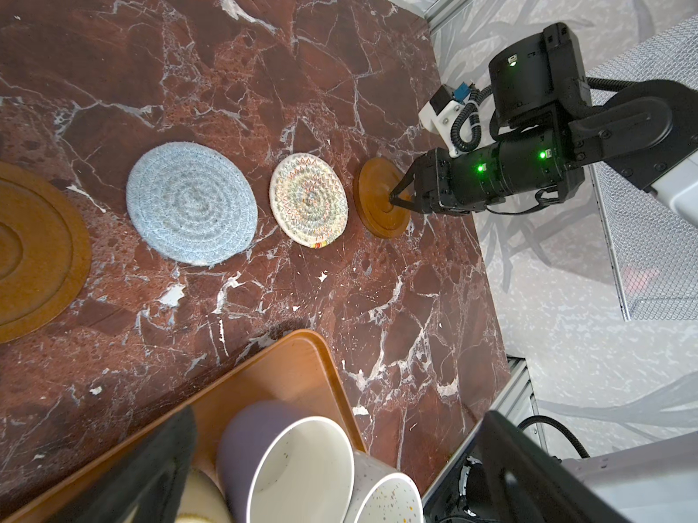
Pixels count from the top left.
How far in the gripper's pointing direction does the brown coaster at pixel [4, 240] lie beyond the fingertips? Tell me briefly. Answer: 11.3 cm more.
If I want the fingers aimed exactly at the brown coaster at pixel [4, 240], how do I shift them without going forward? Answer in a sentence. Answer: Jog 20.9 cm left and 1.5 cm up.
